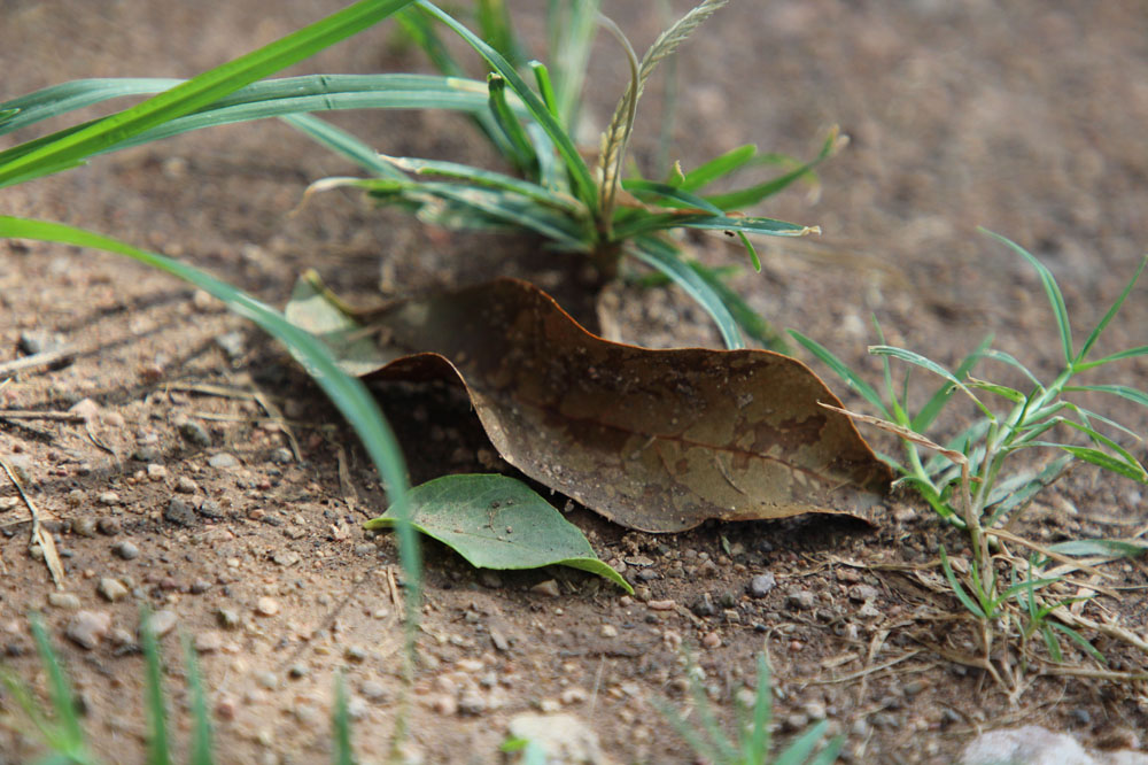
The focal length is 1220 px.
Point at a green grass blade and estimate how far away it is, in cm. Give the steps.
Location: (488, 180)
Endpoints: (382, 157), (584, 208)
Size in pixels = √((584 - 382)² + (208 - 157)²) = 208 px
Real size ≈ 3.8 cm
Distance from the camera = focal length × real size / size in pixels = 1220 × 3.8 / 208 = 22.3 cm
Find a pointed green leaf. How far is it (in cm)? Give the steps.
Location: (499, 525)
Endpoints: (369, 520), (633, 589)
Size in pixels = √((633 - 369)² + (589 - 520)²) = 273 px
Real size ≈ 4.4 cm
Distance from the camera = focal length × real size / size in pixels = 1220 × 4.4 / 273 = 19.7 cm
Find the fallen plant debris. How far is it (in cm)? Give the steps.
Location: (617, 407)
Endpoints: (291, 306), (883, 494)
Size in pixels = √((883 - 291)² + (494 - 306)²) = 621 px
Real size ≈ 10.7 cm
Distance from the camera = focal length × real size / size in pixels = 1220 × 10.7 / 621 = 21.0 cm
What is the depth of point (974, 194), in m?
0.299
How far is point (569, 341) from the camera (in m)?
0.215
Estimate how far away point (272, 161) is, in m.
0.278
